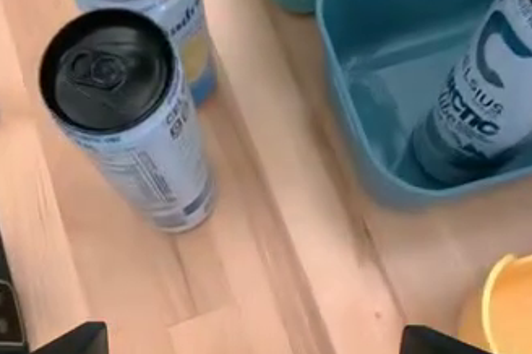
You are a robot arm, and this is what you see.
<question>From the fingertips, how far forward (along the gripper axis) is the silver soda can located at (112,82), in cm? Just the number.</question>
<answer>11.8</answer>
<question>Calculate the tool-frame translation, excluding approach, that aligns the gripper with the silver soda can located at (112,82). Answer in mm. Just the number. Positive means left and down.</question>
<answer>47, -45</answer>
